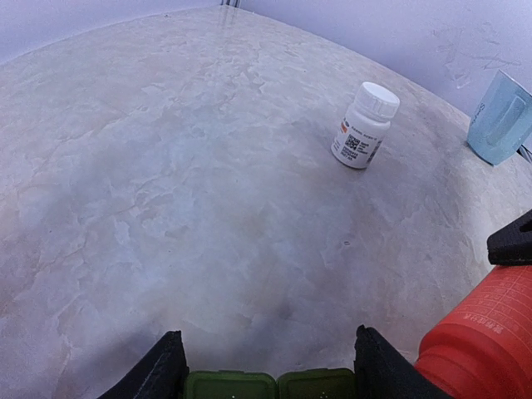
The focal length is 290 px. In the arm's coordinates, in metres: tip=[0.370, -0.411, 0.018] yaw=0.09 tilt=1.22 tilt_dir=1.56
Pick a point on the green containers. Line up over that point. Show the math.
Green containers: at (270, 386)
Spot straight below the gripper: (258, 356)
Error right in the image: about -0.003 m
Error up in the image: about -0.017 m
Image right, in the arm's axes = (cos(yaw), sin(yaw)) = (cos(0.09), sin(0.09)) = (0.996, 0.090)
Image up, in the arm's axes = (-sin(yaw), cos(yaw)) = (-0.090, 0.996)
Move = error right * image right + error up * image up = -0.003 * (0.996, 0.090) + (-0.017) * (-0.090, 0.996) = (-0.001, -0.017) m
Goal = tip + move = (0.370, -0.411) + (-0.001, -0.017) = (0.369, -0.428) m
Length of the move = sqrt((-0.001)^2 + (-0.017)^2) = 0.017 m
Lined up already (within 0.02 m)? 0.017 < 0.02, so yes
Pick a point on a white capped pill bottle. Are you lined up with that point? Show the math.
White capped pill bottle: at (364, 125)
Spot straight below the gripper: (258, 356)
Error right in the image: about 0.063 m
Error up in the image: about 0.136 m
Image right, in the arm's axes = (cos(yaw), sin(yaw)) = (cos(0.09), sin(0.09)) = (0.996, 0.090)
Image up, in the arm's axes = (-sin(yaw), cos(yaw)) = (-0.090, 0.996)
Move = error right * image right + error up * image up = 0.063 * (0.996, 0.090) + 0.136 * (-0.090, 0.996) = (0.051, 0.141) m
Goal = tip + move = (0.370, -0.411) + (0.051, 0.141) = (0.421, -0.270) m
Length of the move = sqrt(0.051^2 + 0.141^2) = 0.150 m
Lined up (within 0.02 m)? 0.150 >= 0.02, so no
